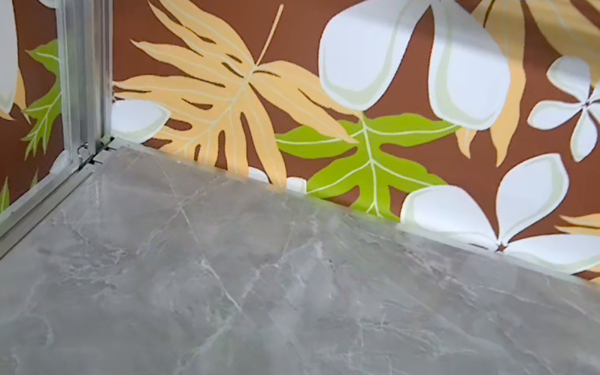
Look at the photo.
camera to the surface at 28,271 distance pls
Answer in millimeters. 387 mm
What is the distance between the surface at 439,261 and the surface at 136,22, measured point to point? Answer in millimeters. 382 mm
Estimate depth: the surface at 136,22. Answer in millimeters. 527 mm
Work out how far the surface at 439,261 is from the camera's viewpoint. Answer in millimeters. 495 mm
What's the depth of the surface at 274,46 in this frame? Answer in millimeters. 506 mm
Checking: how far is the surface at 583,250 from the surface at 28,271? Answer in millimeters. 536 mm
